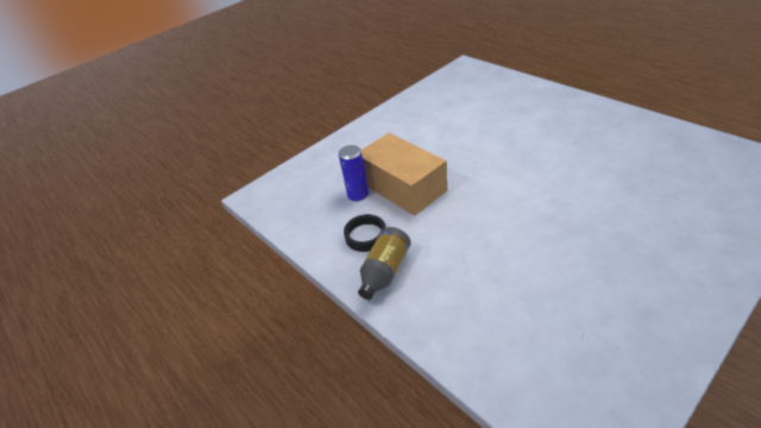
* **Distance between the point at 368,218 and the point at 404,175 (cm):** 12.7
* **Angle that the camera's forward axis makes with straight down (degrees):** 48
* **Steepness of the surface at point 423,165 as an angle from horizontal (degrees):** 0
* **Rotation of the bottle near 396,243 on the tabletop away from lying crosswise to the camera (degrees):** 66
